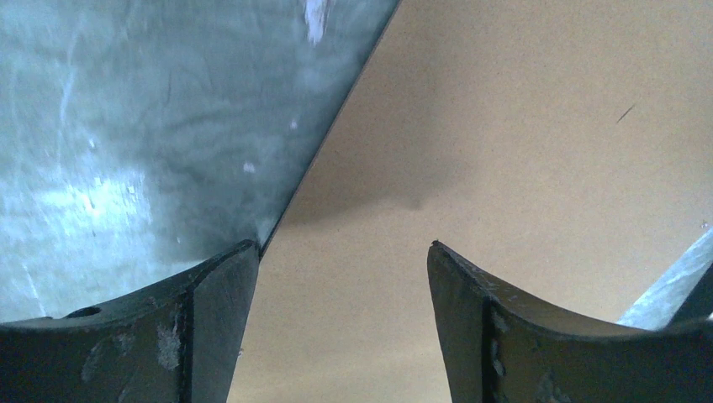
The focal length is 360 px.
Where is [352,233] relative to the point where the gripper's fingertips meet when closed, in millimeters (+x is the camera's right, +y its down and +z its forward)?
(5, -4, 13)

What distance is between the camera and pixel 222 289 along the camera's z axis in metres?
0.11

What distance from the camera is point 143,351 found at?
6.9 cm

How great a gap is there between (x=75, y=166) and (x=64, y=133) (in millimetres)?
11

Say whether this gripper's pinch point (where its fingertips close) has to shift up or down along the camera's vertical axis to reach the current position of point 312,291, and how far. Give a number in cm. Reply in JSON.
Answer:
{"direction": "down", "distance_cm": 2.4}

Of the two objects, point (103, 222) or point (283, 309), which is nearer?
point (103, 222)

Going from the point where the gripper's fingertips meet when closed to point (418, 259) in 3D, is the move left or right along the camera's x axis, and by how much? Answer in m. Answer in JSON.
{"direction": "right", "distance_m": 0.038}

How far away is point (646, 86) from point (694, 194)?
11.8 centimetres

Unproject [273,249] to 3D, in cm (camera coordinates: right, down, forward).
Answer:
(-3.4, 1.9, 15.3)

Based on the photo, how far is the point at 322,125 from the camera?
134 millimetres

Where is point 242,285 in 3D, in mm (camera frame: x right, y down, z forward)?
(-40, 29, 129)

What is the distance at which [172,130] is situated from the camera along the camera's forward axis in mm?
118

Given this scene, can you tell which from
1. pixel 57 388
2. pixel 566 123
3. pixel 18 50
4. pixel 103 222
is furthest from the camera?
pixel 566 123

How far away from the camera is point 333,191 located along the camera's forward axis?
0.485ft

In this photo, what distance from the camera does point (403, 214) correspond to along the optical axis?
16.6 centimetres

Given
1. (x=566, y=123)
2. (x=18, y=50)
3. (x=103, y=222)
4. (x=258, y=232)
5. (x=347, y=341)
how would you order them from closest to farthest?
(x=18, y=50) < (x=103, y=222) < (x=258, y=232) < (x=566, y=123) < (x=347, y=341)

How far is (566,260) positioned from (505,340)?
0.19 meters

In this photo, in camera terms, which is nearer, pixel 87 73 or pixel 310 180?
pixel 87 73

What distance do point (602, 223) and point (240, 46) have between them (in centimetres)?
22.7

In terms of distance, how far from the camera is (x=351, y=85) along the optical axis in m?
0.13

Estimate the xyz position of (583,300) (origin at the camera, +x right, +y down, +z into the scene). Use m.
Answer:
(0.169, 0.072, 0.265)

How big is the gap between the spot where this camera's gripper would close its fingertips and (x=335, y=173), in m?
0.03

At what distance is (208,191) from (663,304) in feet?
1.30

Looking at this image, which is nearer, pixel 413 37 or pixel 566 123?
pixel 413 37

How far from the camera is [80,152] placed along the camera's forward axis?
113 millimetres

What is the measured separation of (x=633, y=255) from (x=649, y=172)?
7.5cm

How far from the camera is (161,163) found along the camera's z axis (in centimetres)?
12.2
